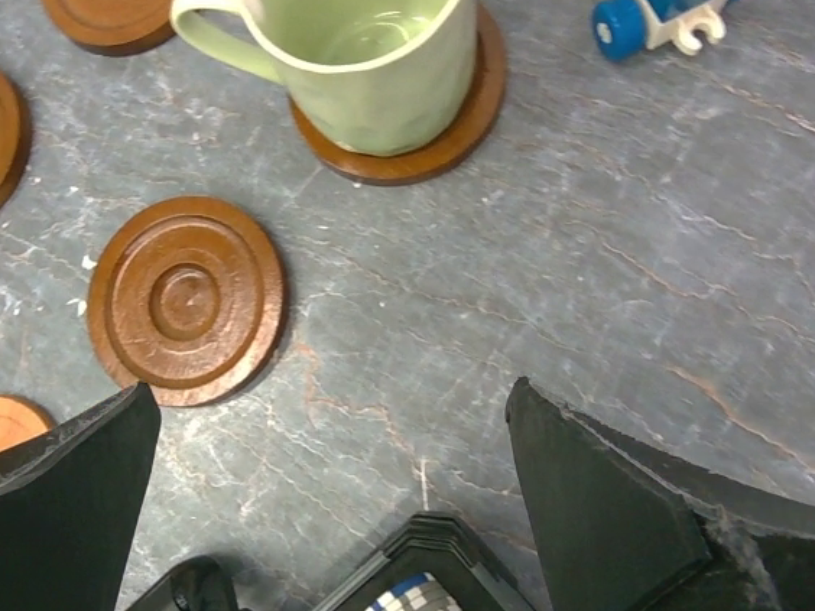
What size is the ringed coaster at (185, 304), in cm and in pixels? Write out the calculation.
Physical size ≈ 10.8 cm
Opposite edges: (187, 197), (187, 405)
Apparent size = 405 − 197 = 208 px
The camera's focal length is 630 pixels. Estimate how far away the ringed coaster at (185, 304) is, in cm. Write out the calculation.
Depth = focal length × physical size / apparent size = 630 × 10.8 / 208 = 32.7 cm
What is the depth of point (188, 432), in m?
0.319
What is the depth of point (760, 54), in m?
0.283
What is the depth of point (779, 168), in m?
0.275
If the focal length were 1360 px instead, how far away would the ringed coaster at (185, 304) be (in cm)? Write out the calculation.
Depth = focal length × physical size / apparent size = 1360 × 10.8 / 208 = 70.6 cm
